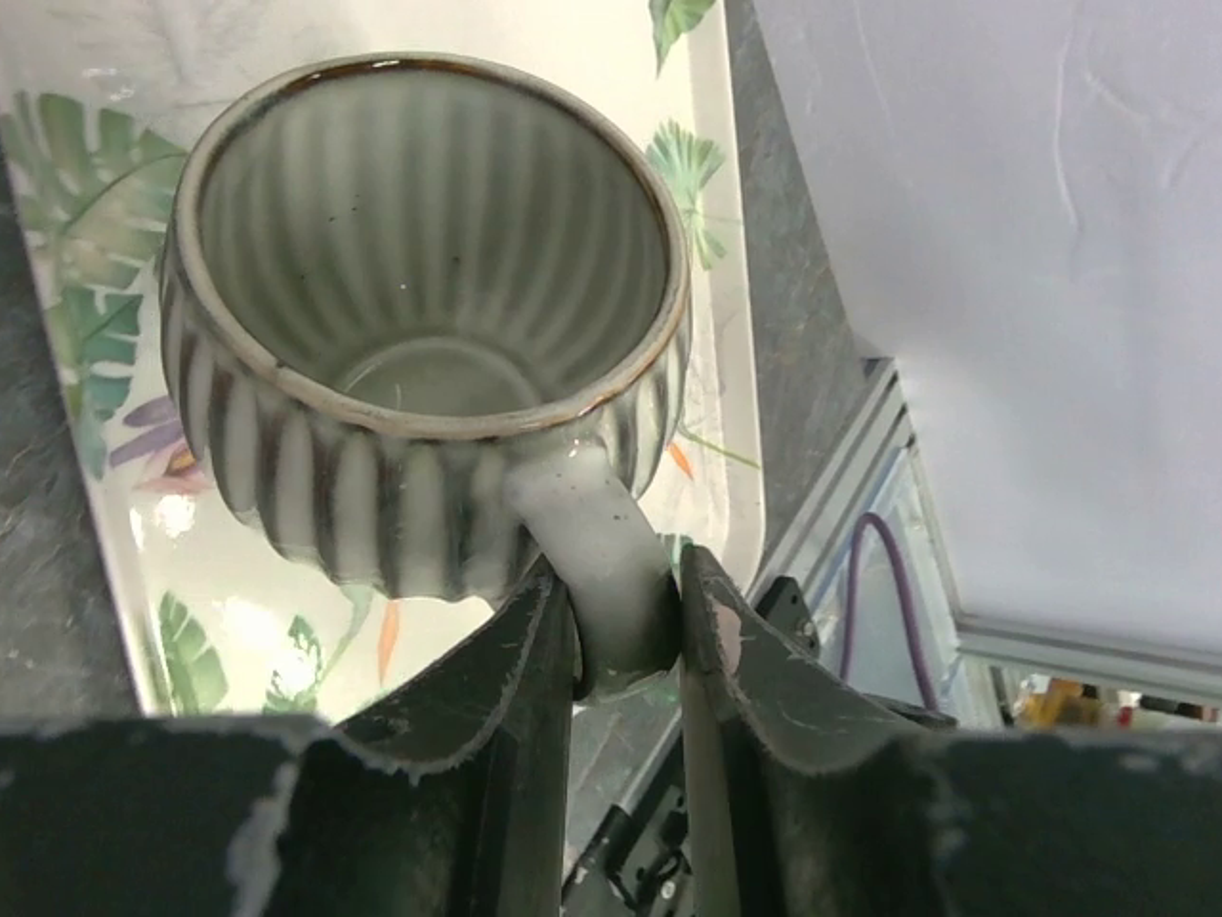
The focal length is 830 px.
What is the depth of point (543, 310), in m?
0.18
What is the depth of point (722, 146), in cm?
41.1
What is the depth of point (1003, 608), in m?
0.72
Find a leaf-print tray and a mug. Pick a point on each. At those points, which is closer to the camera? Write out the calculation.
Leaf-print tray: at (115, 75), depth ≈ 21.2 cm
Mug: at (424, 276), depth ≈ 18.5 cm
Comparison: 18.5 < 21.2
Closer: mug
